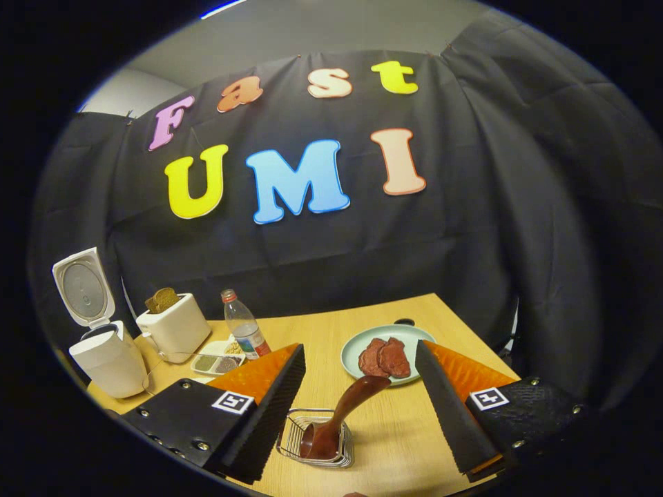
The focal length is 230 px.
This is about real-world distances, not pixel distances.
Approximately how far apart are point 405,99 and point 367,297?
3.019ft

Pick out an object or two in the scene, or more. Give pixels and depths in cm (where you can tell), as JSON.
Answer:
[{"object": "clear bottle", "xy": [244, 331]}, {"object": "dark wooden spoon", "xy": [346, 411], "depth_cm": 14.0}, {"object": "white toaster", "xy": [173, 326]}, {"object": "cooker", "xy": [109, 362]}, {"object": "pale plate", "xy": [356, 345], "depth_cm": 42.3}, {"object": "wooden table", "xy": [398, 442]}]

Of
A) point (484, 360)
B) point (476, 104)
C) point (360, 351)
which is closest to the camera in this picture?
point (484, 360)

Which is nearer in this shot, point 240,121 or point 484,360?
point 484,360

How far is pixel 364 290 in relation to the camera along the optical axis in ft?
2.494

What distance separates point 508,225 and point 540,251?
0.155 metres

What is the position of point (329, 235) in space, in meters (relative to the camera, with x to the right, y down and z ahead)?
(-0.006, -0.049, 0.748)

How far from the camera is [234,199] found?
0.755 m

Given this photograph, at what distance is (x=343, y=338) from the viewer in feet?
1.582

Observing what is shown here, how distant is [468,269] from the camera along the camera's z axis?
693 millimetres

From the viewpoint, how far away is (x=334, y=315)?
60.9 centimetres

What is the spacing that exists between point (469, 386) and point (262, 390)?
0.324 ft

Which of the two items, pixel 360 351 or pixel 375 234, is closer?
pixel 360 351

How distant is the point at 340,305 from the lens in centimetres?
77.4

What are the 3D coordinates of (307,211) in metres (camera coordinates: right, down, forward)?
(-0.082, -0.142, 0.745)

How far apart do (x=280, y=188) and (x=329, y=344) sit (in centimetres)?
58.2

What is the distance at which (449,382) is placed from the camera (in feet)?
0.257

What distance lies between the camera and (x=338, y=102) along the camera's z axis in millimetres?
697
